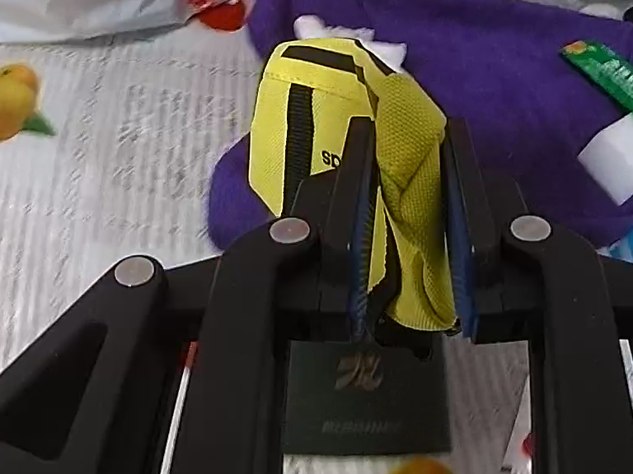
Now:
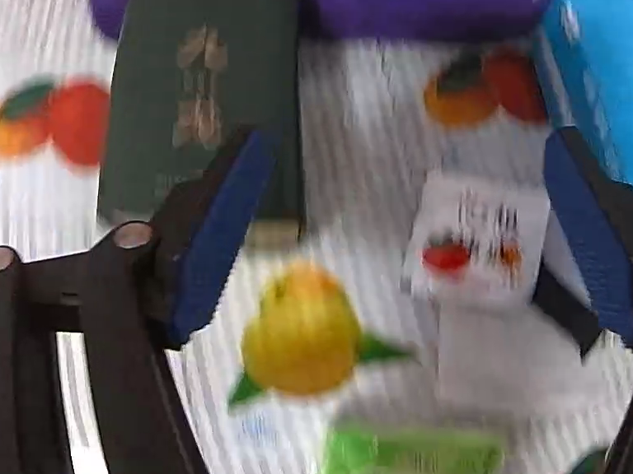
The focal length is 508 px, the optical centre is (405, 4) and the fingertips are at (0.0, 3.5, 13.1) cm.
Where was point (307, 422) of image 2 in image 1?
out of view
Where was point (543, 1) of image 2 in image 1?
[627, 210]
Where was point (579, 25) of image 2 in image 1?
out of view
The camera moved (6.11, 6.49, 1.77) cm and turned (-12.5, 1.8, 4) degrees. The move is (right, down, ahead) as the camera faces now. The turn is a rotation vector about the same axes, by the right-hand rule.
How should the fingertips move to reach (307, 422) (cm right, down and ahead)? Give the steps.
Same point in image 1: out of view, so can't triangulate
Estimated depth ≈ 15.8 cm
Right of the camera ≈ -4.2 cm
Down from the camera ≈ 17.9 cm
Offset = (right, down, depth) - fingertips = (-4.2, 17.9, 15.8) - (0.0, 3.5, 13.1) = (-4.2, 14.4, 2.7) cm
Between the fingers? no
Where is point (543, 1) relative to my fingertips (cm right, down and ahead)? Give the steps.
Same point in image 1: (627, 210)
Lens distortion: too large to triangulate
Estimated depth ≈ 29.2 cm
Right of the camera ≈ 8.1 cm
Down from the camera ≈ -0.2 cm
Offset = (right, down, depth) - fingertips = (8.1, -0.2, 29.2) - (0.0, 3.5, 13.1) = (8.1, -3.7, 16.1) cm
Between the fingers? no
